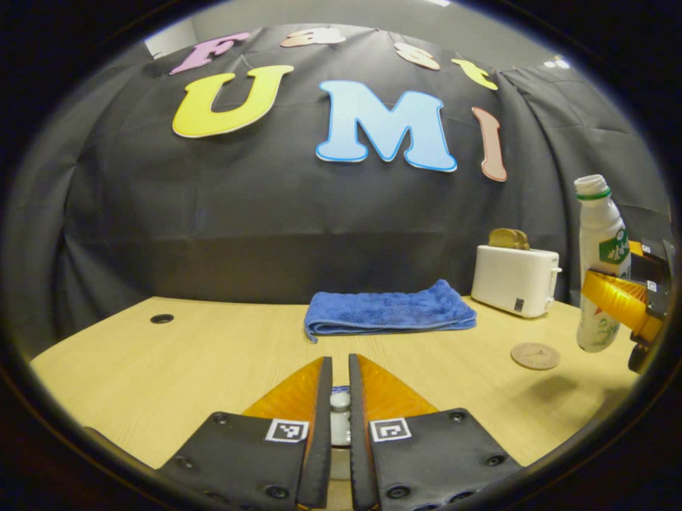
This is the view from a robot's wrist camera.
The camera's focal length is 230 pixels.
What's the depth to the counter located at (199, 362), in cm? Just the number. 25.1
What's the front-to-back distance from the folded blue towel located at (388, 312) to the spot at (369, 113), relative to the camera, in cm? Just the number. 6.5
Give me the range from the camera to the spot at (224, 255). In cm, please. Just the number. 48.6
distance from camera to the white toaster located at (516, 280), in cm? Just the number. 41.2
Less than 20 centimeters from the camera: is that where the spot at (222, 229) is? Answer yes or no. No.
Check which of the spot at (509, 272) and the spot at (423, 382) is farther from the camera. spot at (509, 272)
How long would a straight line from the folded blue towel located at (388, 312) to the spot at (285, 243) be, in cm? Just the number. 28.1
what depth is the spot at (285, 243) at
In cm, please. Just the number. 50.1
